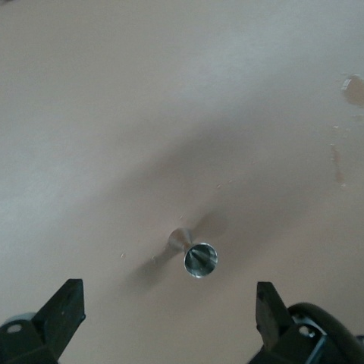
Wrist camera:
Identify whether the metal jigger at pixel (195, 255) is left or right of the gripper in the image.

Right.

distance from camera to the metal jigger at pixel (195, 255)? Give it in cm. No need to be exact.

41 centimeters.

